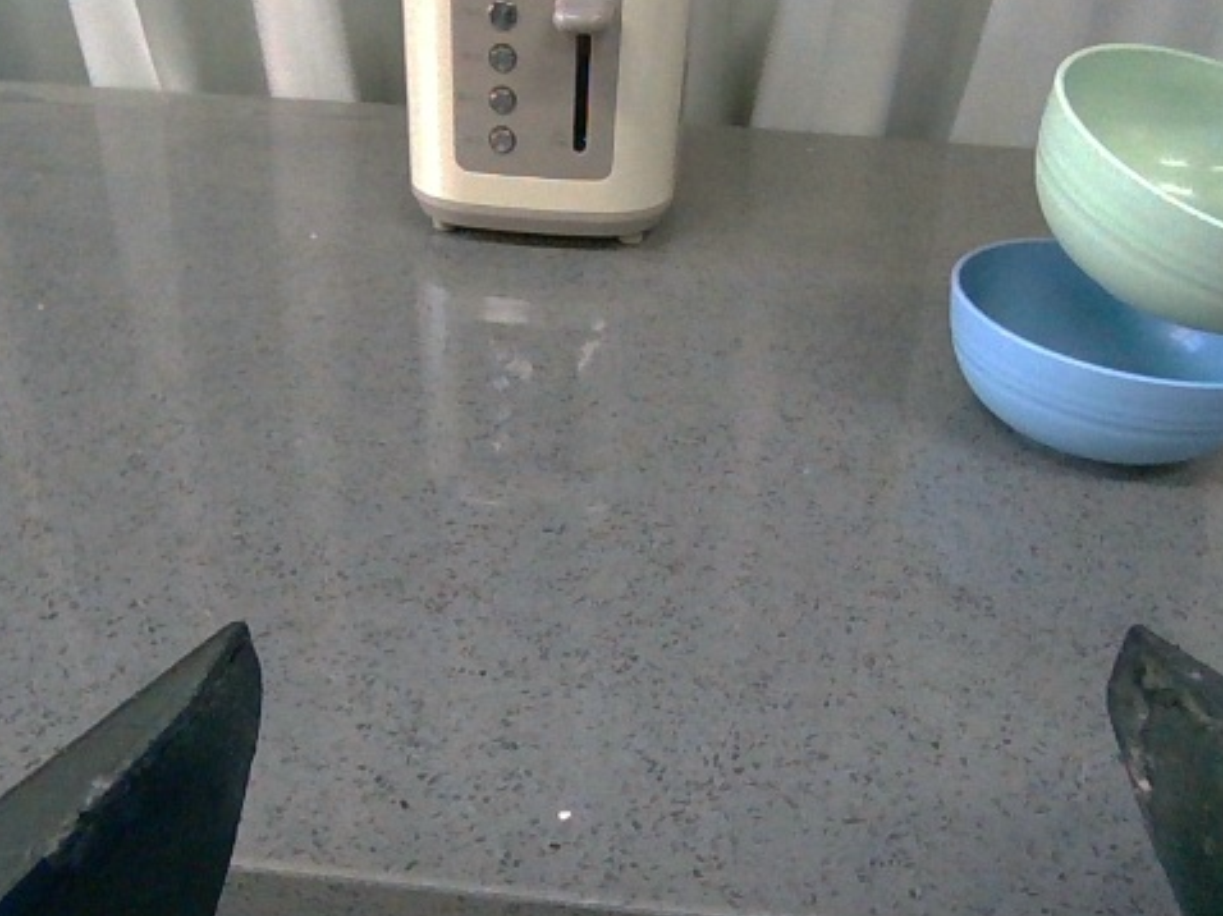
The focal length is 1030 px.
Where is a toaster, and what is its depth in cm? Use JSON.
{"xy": [541, 49], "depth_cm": 50.1}
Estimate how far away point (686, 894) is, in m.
0.240
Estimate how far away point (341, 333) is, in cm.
47.9
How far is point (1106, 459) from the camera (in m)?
0.382
